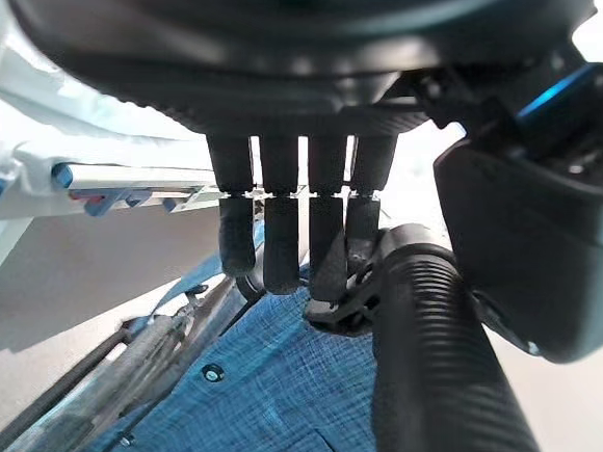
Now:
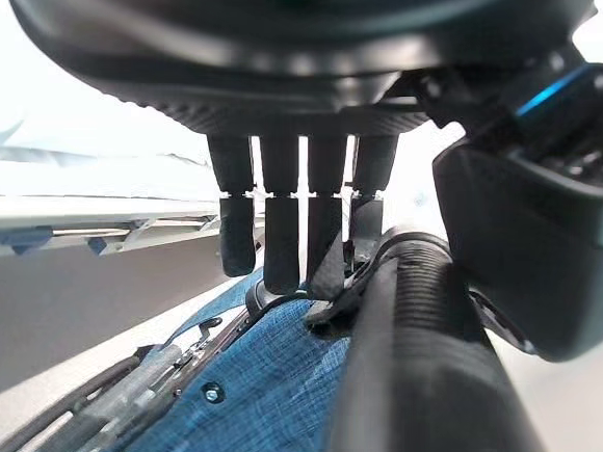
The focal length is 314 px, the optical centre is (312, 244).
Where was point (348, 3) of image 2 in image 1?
on the gripper
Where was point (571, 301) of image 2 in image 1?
on the gripper
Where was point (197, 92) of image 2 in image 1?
on the gripper
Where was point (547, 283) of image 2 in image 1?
on the gripper
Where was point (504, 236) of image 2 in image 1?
on the gripper
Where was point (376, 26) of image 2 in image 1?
on the gripper
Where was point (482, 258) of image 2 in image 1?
on the gripper
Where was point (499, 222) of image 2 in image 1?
on the gripper
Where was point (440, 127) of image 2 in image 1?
on the gripper
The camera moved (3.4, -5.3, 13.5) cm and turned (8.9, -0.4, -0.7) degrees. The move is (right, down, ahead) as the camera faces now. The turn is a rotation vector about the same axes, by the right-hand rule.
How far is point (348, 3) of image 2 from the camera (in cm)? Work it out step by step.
Same point in image 1: it moves with the camera, so can't triangulate
Estimated depth ≈ 4.7 cm
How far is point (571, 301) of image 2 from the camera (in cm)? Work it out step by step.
Same point in image 1: it moves with the camera, so can't triangulate
Estimated depth ≈ 6.1 cm
